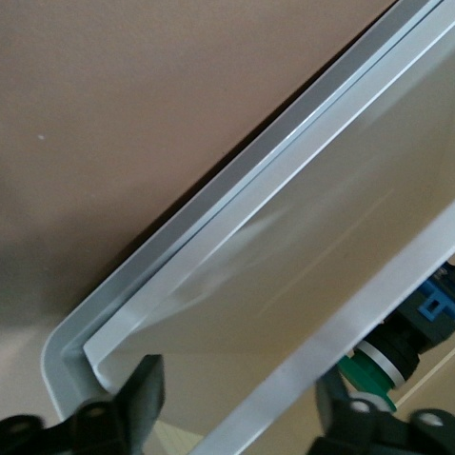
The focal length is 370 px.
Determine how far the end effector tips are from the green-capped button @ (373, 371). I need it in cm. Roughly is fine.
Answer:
7
